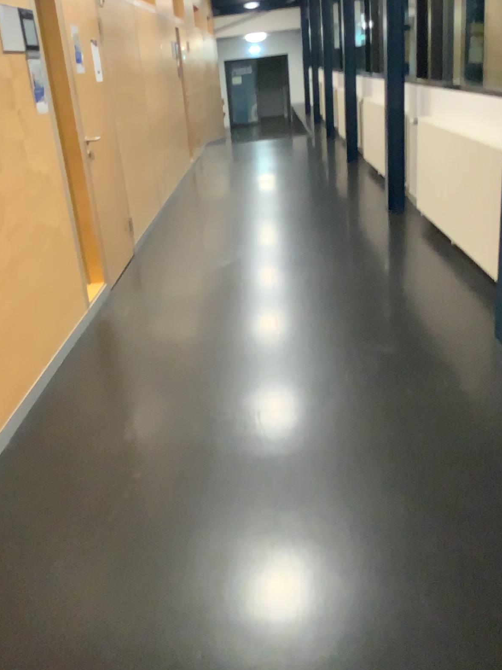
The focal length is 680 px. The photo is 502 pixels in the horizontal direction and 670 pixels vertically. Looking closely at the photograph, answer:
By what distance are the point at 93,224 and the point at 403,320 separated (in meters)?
2.12

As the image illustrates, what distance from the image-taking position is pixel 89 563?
83.6 inches

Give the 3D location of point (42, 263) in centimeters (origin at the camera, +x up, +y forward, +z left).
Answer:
(37, 345, 108)

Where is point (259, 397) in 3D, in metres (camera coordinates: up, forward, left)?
(-0.28, 3.07, -0.04)

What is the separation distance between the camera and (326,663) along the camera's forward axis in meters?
1.71

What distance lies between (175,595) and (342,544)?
531 mm

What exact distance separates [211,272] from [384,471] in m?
2.72

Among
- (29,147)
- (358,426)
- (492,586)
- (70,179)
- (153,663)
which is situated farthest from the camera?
(70,179)

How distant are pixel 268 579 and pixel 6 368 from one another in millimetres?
1580

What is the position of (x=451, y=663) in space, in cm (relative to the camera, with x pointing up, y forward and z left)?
(-80, 168, -49)

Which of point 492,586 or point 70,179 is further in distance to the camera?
point 70,179

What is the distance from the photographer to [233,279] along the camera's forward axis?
186 inches

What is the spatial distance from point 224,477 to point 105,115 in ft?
11.0

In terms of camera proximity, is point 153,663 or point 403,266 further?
point 403,266

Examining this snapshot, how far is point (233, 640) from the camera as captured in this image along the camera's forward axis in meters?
1.79

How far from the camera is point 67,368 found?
3595 mm

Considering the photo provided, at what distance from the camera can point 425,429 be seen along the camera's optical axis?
2.69m

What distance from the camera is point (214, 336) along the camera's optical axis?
379 centimetres

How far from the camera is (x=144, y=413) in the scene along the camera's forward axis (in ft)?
9.90

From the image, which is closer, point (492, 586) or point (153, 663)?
point (153, 663)

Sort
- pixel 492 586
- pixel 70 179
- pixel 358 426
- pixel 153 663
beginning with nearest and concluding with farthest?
pixel 153 663, pixel 492 586, pixel 358 426, pixel 70 179

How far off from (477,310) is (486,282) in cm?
45

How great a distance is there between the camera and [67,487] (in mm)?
2527
